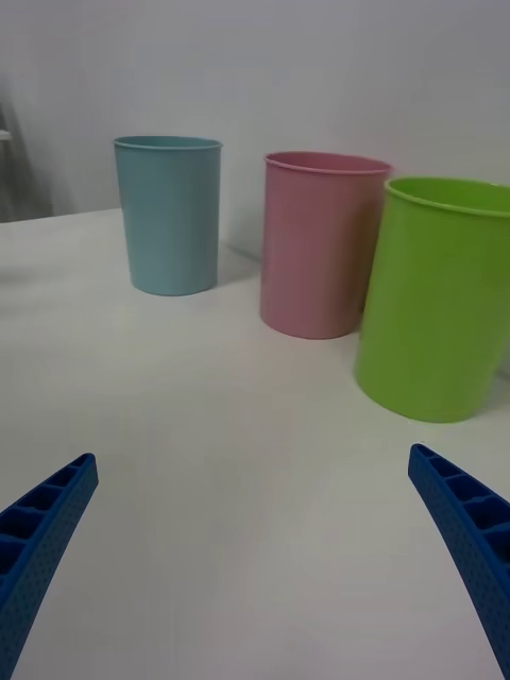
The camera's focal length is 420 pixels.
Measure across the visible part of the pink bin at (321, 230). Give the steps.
Physical size ≈ 26.6 cm
Edge pixels: (321, 338), (328, 153)
Apparent size = √((328 - 321)² + (338 - 153)²) = 185 px
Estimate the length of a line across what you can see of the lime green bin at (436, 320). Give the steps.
Physical size ≈ 26.7 cm
Edge pixels: (420, 420), (460, 180)
Apparent size = √((460 - 420)² + (420 - 180)²) = 243 px
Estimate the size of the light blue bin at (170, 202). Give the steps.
Physical size ≈ 26.2 cm
Edge pixels: (167, 136), (167, 294)
Apparent size = 294 - 136 = 158 px
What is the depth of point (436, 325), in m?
0.387
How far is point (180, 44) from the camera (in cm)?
78.2
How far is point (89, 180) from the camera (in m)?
1.297
